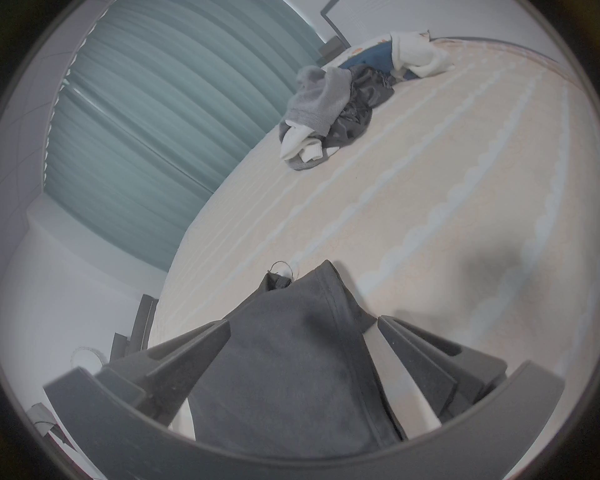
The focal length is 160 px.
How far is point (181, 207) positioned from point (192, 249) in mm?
1203

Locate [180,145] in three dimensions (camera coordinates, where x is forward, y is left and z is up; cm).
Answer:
(112.2, 107.3, 84.9)

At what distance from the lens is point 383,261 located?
0.126 m

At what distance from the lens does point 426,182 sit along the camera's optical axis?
128mm

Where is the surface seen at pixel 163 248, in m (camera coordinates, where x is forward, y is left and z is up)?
(1.776, 1.824, -0.109)

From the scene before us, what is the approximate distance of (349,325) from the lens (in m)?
0.103

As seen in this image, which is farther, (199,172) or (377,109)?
(199,172)

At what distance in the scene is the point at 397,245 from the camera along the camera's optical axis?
124mm

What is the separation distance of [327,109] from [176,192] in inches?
70.68

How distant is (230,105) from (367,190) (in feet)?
4.919

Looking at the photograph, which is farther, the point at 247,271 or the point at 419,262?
the point at 247,271

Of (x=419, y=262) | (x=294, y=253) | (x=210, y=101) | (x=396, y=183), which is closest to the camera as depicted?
(x=419, y=262)

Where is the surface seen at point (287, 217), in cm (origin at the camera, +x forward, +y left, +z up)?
(25.4, 1.9, 3.6)

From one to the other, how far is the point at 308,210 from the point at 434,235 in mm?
159

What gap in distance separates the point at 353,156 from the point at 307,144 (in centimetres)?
8.9

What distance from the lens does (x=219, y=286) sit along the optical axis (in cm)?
29.8

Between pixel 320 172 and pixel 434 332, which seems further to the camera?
pixel 320 172

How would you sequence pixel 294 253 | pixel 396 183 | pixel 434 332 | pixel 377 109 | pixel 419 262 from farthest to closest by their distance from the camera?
pixel 377 109, pixel 294 253, pixel 396 183, pixel 419 262, pixel 434 332

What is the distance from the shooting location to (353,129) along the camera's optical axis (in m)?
0.228

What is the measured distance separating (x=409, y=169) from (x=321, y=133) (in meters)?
0.149

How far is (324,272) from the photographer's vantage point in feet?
0.458

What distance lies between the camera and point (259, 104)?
3.552 ft

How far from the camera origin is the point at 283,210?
0.274 metres
